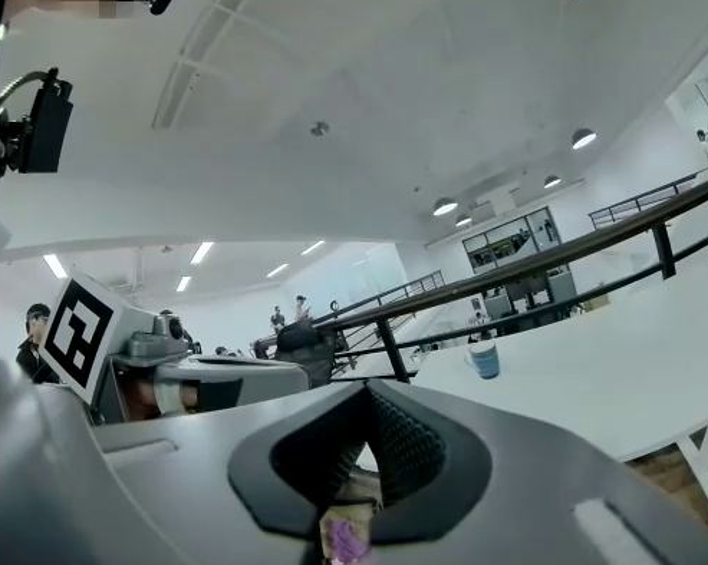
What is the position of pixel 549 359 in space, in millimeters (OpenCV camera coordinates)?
(531, 218, 448)

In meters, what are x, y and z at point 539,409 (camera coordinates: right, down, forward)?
(0.373, 0.266, 0.319)

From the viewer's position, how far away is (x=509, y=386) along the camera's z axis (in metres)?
0.44

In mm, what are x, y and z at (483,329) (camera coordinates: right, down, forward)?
(588, 218, 884)

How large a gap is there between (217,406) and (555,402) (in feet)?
1.83

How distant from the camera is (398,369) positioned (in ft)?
3.82

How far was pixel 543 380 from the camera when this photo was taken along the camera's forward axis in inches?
15.29

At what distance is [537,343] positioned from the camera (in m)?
0.55

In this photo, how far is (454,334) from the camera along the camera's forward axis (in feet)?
3.21

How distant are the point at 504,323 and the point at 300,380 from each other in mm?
968

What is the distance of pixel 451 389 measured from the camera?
56.2 cm

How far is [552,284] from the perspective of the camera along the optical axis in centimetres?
531.8

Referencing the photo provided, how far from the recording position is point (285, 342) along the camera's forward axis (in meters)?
1.40

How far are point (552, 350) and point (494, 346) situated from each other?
191 millimetres

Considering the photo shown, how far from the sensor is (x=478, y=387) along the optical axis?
0.51m
